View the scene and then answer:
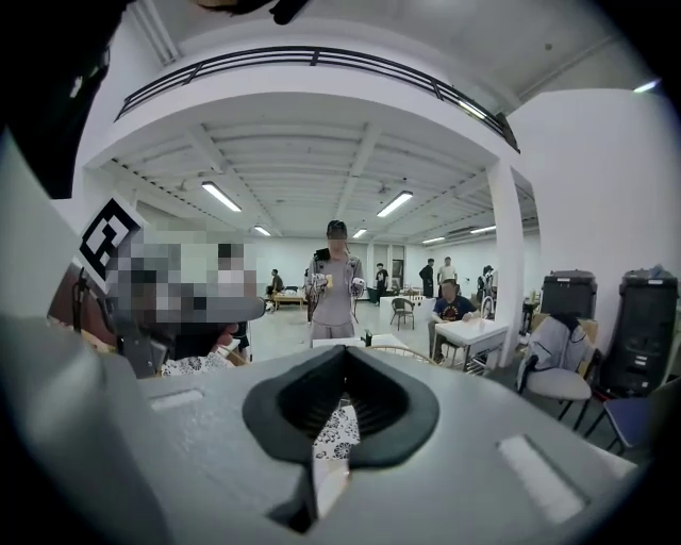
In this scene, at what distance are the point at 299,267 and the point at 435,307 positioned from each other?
13.632 feet

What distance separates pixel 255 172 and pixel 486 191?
4054mm

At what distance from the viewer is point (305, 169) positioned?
6.963ft

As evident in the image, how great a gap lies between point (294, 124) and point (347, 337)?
2189mm

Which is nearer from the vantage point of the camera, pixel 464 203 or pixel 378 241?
pixel 464 203

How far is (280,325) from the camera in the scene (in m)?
3.594

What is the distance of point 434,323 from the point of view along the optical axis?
70.33 inches

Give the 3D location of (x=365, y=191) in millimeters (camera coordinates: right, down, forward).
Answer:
(391, -1430, 2821)

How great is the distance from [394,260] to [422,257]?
3.553ft

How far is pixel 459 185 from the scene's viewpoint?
2254mm

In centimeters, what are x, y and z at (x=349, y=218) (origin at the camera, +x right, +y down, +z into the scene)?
(13.6, -134.7, 432.6)

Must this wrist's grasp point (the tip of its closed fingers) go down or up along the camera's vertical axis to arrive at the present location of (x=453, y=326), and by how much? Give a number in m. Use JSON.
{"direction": "down", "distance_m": 0.561}

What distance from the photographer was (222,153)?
1524 mm

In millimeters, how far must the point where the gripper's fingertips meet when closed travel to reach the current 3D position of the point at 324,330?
1338

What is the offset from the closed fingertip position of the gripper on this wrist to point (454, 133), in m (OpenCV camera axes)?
(1.040, -1.307, 0.946)

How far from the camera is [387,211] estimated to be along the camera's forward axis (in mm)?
2998

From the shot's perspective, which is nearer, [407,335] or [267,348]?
[267,348]

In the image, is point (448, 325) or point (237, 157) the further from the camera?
point (237, 157)

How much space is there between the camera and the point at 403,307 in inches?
145.59

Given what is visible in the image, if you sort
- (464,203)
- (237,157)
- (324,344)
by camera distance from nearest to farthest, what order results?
(324,344)
(237,157)
(464,203)

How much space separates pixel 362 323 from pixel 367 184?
124.53 inches

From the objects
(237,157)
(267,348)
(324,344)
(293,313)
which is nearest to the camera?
(324,344)

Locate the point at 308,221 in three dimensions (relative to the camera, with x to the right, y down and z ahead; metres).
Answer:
(-1.069, -1.323, 4.504)

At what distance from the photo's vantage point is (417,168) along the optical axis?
203.9 centimetres

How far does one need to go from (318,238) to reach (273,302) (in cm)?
262.8

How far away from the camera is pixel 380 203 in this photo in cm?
335.8

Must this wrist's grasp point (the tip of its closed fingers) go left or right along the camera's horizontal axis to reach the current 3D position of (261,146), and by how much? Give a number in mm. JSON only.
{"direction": "left", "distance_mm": 1012}
